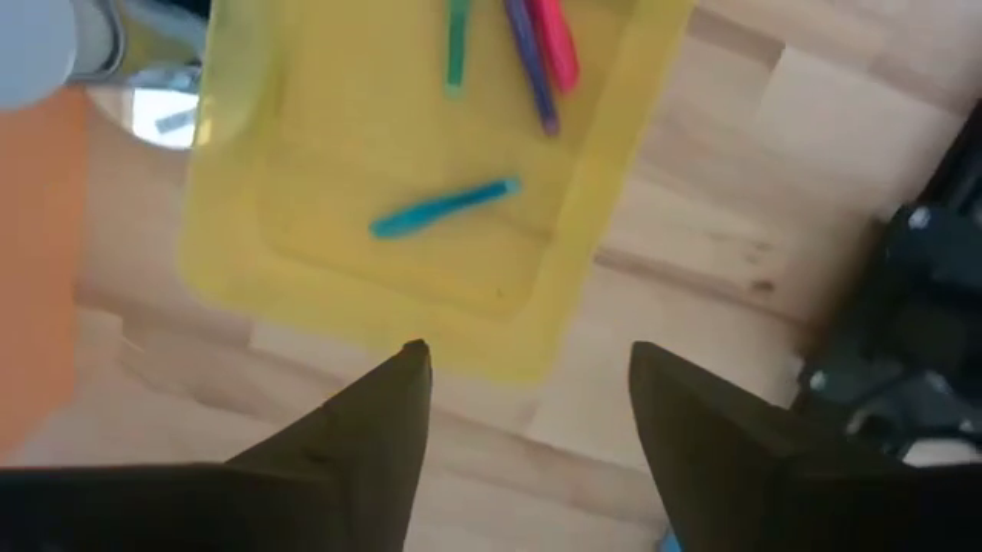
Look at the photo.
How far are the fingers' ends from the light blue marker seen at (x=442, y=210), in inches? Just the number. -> 7.5
